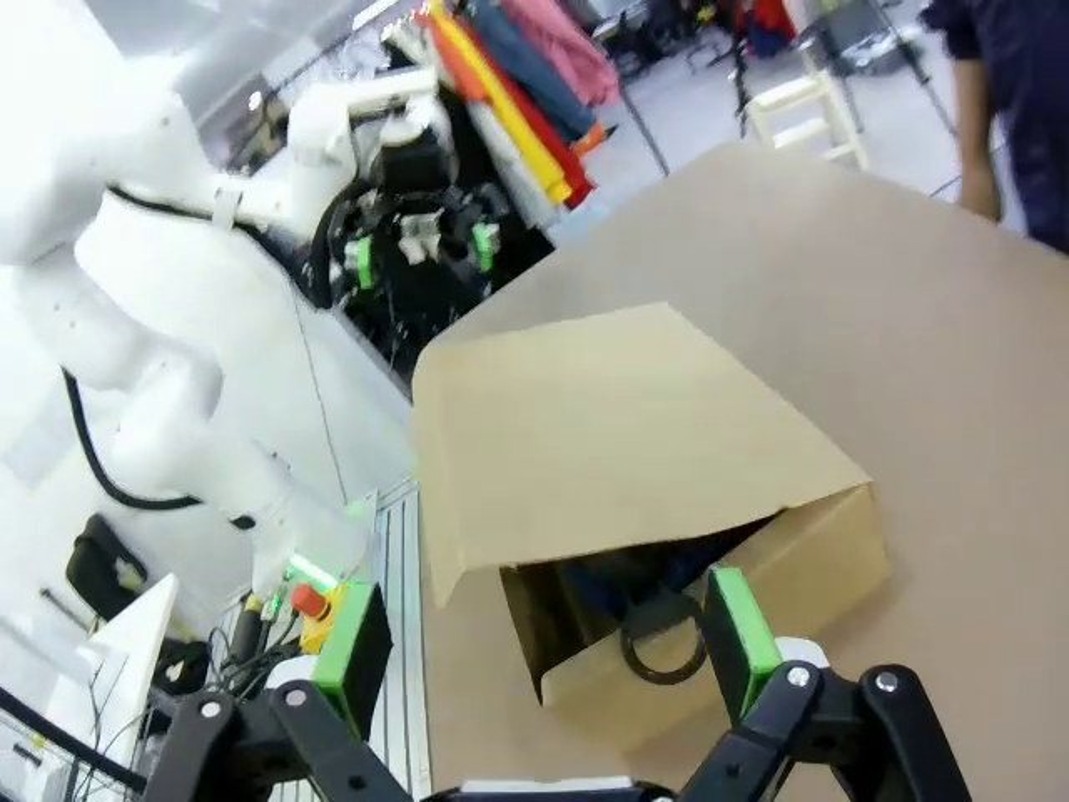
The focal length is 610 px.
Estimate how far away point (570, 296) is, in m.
0.740
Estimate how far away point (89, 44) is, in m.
1.235
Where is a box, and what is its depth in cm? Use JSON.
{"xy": [680, 438], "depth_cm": 29.6}
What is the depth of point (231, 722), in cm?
9.5
